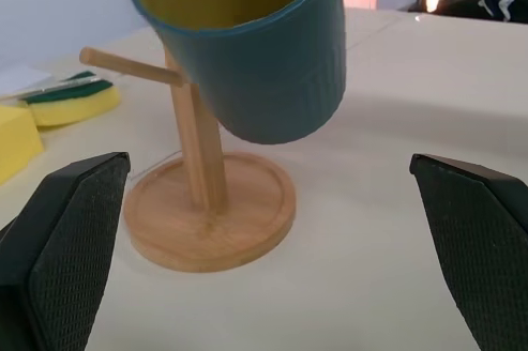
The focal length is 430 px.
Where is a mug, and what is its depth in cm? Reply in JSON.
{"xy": [280, 12], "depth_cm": 13.0}
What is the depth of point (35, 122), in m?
0.450
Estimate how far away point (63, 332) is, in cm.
6.6
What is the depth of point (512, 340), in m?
0.066
